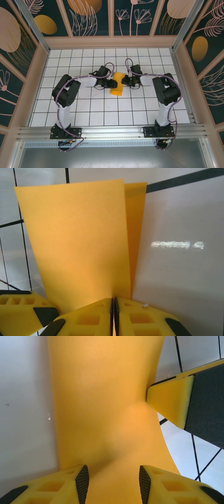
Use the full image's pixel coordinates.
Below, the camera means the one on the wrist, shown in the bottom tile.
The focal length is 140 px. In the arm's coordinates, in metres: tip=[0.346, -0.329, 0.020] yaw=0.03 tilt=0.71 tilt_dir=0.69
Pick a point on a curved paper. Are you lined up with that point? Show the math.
Curved paper: at (104, 399)
Where the gripper would land, going straight down: (104, 466)
Gap right in the image: about -0.002 m
Gap up in the image: about 0.049 m
Image right, in the arm's axes = (cos(yaw), sin(yaw)) = (cos(0.03), sin(0.03)) = (1.000, 0.030)
Image up, in the arm's axes = (-sin(yaw), cos(yaw)) = (-0.030, 1.000)
Move = gap right * image right + gap up * image up = -0.002 * (1.000, 0.030) + 0.049 * (-0.030, 1.000) = (-0.003, 0.049) m
Target = tip + move = (0.346, -0.329) + (-0.003, 0.049) = (0.343, -0.280) m
Length of the move = sqrt((-0.003)^2 + 0.049^2) = 0.049 m
Lined up (within 0.02 m)? 0.049 >= 0.02, so no
